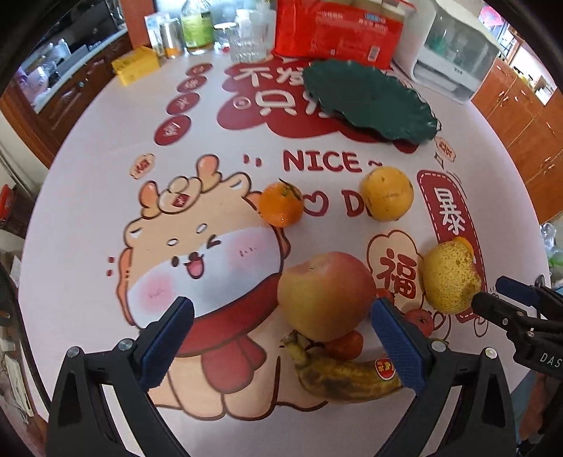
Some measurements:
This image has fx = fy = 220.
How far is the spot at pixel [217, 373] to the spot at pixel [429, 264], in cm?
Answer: about 21.5 centimeters
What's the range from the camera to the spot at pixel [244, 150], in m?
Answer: about 0.239 meters
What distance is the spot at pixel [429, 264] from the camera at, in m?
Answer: about 0.169 meters
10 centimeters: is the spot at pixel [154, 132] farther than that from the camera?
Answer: yes
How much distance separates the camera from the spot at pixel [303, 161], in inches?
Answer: about 9.3 inches
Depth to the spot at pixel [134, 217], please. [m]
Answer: about 0.198 meters
